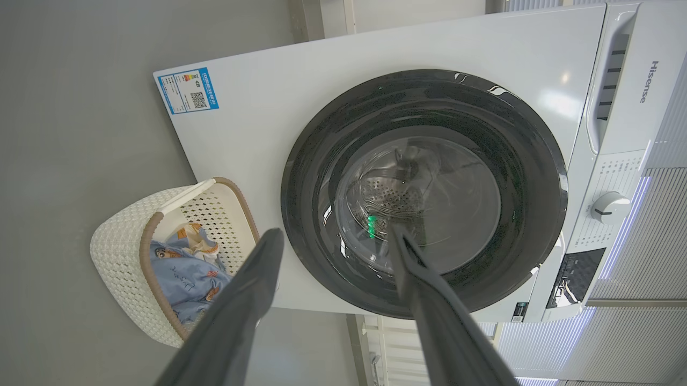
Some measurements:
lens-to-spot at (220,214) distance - 0.541 meters
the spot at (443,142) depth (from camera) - 0.427 meters
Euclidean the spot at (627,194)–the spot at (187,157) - 0.801 meters
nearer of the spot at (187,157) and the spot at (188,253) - The spot at (188,253)
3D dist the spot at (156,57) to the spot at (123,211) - 0.300 meters
